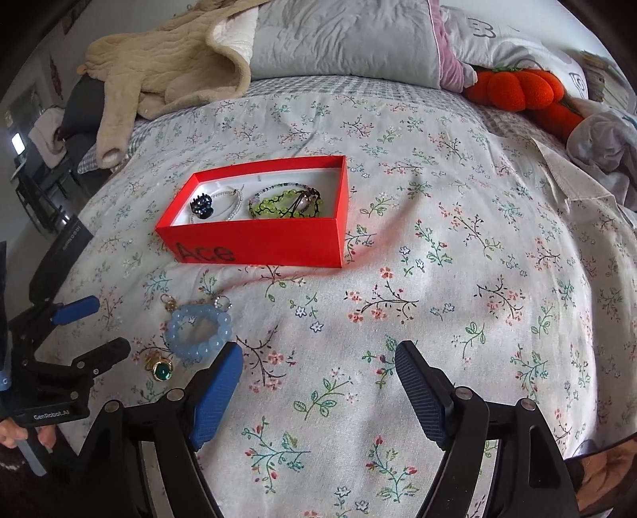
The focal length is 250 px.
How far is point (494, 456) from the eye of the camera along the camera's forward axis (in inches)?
4.35

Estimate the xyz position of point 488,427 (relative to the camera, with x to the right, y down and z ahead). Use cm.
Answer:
(5.6, 4.9, 5.6)

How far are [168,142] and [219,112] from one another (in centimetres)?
17.6

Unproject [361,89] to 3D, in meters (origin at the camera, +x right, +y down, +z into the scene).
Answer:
(0.094, -0.435, 0.429)

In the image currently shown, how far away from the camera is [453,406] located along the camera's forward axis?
0.216 ft

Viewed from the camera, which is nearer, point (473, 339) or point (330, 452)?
point (330, 452)

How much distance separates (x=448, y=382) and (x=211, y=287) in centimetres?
21.2

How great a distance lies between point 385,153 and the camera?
1.087 feet

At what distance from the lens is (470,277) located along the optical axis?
0.198 meters

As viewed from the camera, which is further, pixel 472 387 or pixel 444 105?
pixel 444 105

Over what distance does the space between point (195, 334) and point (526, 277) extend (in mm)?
326

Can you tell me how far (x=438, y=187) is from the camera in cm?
25.5

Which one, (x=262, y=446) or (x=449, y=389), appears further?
(x=262, y=446)

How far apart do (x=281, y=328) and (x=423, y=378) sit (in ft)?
0.423

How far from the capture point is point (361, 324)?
186mm

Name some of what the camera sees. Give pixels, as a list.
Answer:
- green bead bracelet [270,205]
- blue bead bracelet [174,334]
- green-stone ring [161,370]

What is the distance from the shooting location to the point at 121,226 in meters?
0.294

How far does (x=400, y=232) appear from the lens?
22.2 cm
